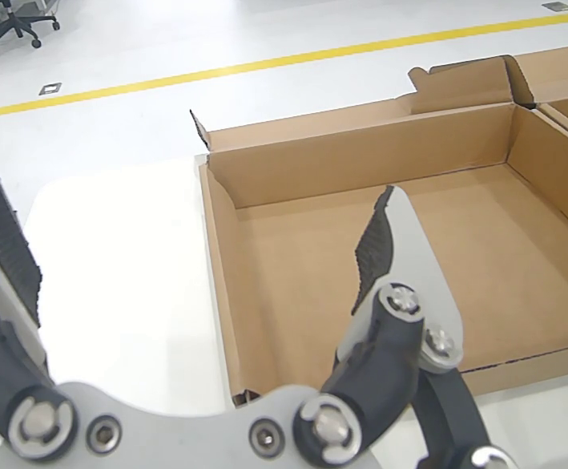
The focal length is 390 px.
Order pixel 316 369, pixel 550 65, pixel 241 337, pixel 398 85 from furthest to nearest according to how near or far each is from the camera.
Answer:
1. pixel 398 85
2. pixel 550 65
3. pixel 316 369
4. pixel 241 337

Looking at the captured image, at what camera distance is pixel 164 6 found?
2.598m

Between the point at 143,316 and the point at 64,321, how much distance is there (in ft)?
0.241

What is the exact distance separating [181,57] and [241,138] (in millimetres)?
1820

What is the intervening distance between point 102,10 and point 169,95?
5.271 feet

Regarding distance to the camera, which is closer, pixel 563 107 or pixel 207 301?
pixel 207 301

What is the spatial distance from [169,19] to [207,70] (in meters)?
0.848

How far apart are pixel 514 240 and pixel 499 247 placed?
1.7 centimetres

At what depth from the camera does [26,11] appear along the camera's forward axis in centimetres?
250.7

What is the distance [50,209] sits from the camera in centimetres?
40.7

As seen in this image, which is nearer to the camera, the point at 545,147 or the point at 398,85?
the point at 545,147

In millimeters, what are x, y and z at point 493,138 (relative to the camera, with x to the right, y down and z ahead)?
(209, -99, 431)

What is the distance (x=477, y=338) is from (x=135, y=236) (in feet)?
1.003

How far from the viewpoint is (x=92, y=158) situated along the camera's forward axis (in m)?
1.544

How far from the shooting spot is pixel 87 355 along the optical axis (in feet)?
1.024

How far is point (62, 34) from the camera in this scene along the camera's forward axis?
2394mm

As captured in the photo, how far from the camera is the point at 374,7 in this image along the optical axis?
8.021ft

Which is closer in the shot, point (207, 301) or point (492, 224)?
point (207, 301)

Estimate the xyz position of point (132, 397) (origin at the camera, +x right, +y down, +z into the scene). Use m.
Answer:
(-0.115, 0.126, 0.296)

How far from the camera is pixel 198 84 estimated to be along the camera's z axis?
6.245ft

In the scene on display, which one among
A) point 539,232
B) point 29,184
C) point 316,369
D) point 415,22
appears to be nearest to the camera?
point 316,369

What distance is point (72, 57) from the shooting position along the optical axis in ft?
7.089

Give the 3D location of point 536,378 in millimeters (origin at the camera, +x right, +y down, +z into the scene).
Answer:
(159, 91, 297)
